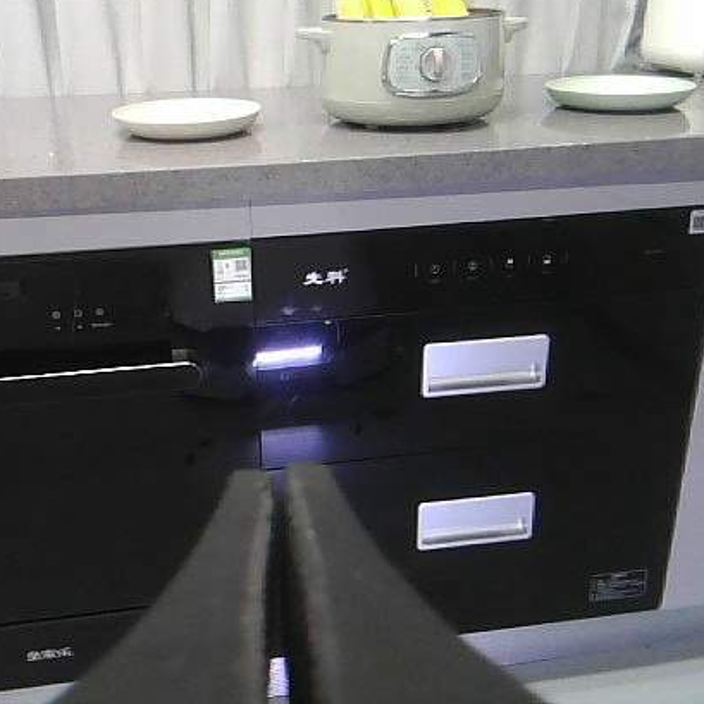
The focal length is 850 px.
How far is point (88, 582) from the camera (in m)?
1.13
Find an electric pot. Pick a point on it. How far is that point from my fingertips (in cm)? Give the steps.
Where the fingertips would meet: at (277, 525), depth ~ 12.0 cm
Electric pot: at (429, 69), depth ~ 102.8 cm
Ahead = object depth - fingertip depth = 102.8 - 12.0 = 90.8 cm
Right of the fingertips ~ 18.4 cm
Down from the fingertips ~ -32.2 cm
Straight-line distance = sqrt(ahead**2 + right**2 + down**2) = sqrt(90.8**2 + 18.4**2 + (-32.2)**2) = 98.1 cm
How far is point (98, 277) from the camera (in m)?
0.98
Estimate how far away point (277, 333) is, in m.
1.04
